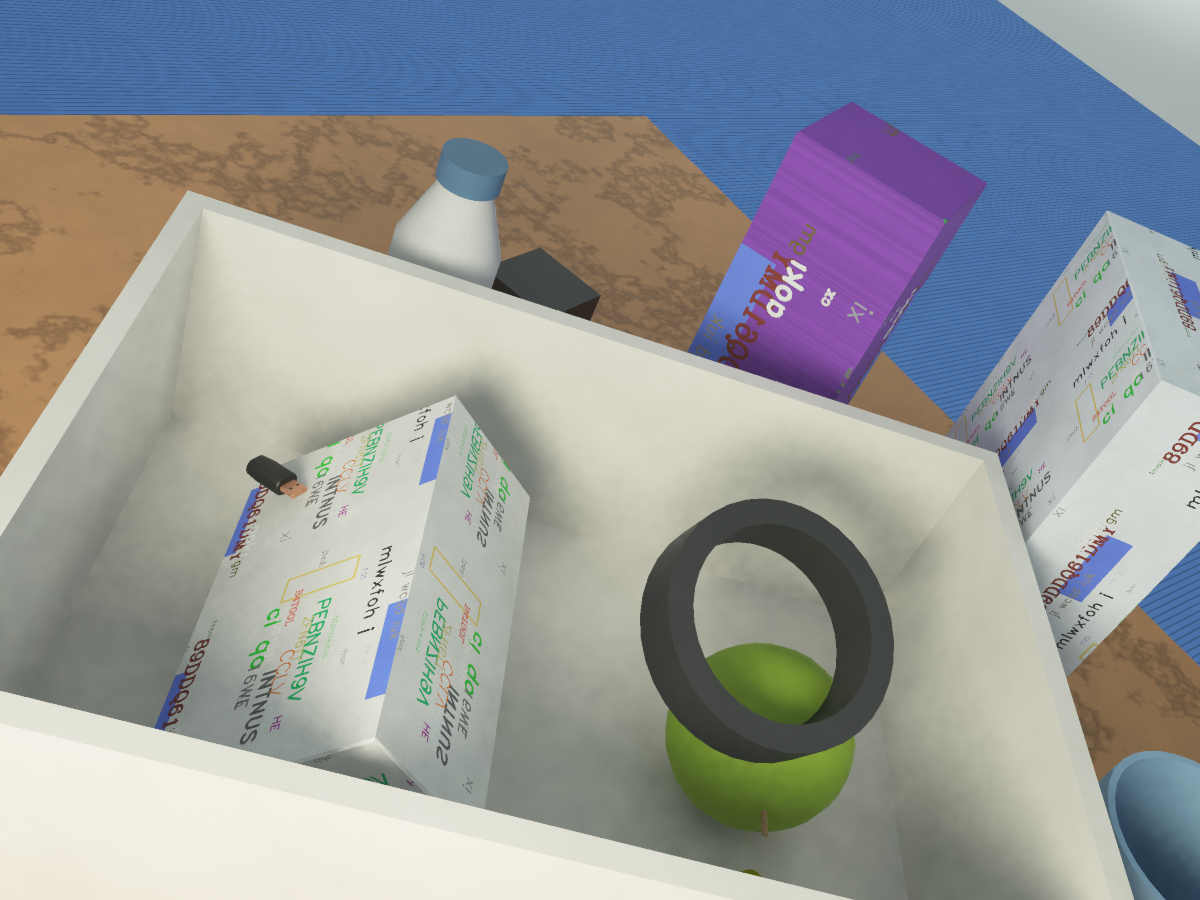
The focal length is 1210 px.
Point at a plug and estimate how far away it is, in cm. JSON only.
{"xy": [275, 476], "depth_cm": 46.9}
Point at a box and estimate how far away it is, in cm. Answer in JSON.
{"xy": [836, 254], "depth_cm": 57.1}
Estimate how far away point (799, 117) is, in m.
3.53
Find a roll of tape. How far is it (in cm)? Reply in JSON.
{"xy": [844, 604], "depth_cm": 47.5}
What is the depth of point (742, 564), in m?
0.61
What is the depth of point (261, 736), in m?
0.37
